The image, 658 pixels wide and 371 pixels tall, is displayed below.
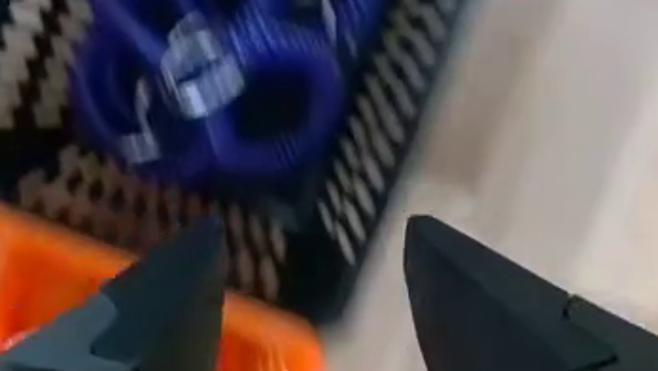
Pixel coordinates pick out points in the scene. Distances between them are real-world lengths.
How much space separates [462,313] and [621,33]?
16.1cm

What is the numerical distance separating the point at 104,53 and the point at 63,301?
8.6 centimetres

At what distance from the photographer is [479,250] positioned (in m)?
0.09

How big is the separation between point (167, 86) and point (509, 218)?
12.3cm

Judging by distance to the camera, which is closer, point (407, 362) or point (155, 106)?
point (155, 106)

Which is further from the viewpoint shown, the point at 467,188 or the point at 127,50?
the point at 467,188

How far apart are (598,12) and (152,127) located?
0.15 metres

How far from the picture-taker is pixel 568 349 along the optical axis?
0.07 m

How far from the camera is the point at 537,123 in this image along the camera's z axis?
0.21m

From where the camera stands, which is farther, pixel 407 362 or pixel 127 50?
pixel 407 362

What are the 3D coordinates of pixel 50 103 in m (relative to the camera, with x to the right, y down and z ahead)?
(-0.086, -0.025, 0.181)

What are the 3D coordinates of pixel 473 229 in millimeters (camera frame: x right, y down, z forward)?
(48, 15, 215)

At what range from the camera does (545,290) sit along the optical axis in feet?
0.27

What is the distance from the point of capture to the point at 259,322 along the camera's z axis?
157 mm

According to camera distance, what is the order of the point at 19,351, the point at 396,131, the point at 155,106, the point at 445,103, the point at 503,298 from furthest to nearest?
1. the point at 445,103
2. the point at 155,106
3. the point at 396,131
4. the point at 503,298
5. the point at 19,351

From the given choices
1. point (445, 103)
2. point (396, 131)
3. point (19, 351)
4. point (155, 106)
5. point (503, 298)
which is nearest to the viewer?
point (19, 351)

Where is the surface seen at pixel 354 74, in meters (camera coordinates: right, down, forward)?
(0.007, -0.032, 0.178)

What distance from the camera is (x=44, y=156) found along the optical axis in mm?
180

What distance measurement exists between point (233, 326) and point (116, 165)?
0.07 meters

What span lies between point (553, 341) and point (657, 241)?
17.4cm

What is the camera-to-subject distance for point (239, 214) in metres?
0.20

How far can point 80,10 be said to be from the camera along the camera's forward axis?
0.17m

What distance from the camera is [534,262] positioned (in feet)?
0.71
